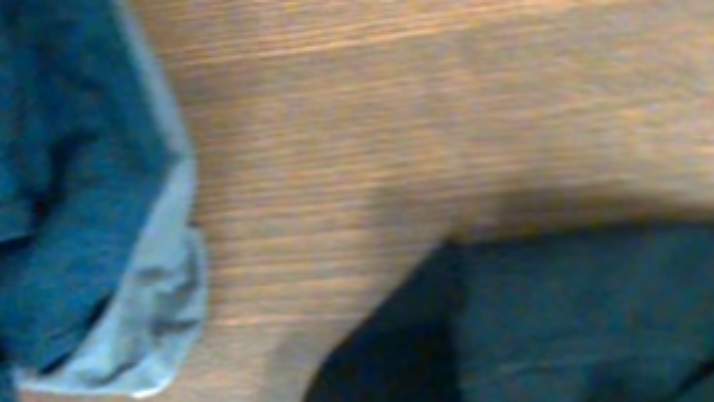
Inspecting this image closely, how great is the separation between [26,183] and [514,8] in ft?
0.58

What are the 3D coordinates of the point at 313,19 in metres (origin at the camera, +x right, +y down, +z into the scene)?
(-0.015, -0.068, 0.297)

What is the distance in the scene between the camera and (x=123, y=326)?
0.886 feet

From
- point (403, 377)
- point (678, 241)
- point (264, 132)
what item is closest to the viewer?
point (678, 241)

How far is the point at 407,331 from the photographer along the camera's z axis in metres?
0.28

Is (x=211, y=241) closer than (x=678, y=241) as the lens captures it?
No

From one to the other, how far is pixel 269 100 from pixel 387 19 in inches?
2.16

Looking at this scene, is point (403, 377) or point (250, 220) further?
point (250, 220)

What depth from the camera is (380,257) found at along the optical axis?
292mm

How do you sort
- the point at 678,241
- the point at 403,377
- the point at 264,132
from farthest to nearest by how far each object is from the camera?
the point at 264,132, the point at 403,377, the point at 678,241

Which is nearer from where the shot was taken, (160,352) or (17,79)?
(17,79)

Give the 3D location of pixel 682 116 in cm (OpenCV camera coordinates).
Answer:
(12.0, -3.2, 26.5)

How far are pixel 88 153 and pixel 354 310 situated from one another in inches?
4.24

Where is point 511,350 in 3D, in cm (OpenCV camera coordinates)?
(5.5, 5.4, 26.2)

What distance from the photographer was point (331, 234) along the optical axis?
297 millimetres

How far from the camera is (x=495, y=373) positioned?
262mm

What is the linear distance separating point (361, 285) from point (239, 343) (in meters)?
0.06

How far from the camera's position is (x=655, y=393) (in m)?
0.25

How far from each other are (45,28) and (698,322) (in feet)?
0.80

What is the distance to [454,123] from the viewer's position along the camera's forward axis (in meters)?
0.28

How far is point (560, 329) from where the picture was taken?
0.852 ft

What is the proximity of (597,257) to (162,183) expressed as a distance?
0.502 ft

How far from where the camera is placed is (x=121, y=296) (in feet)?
0.88
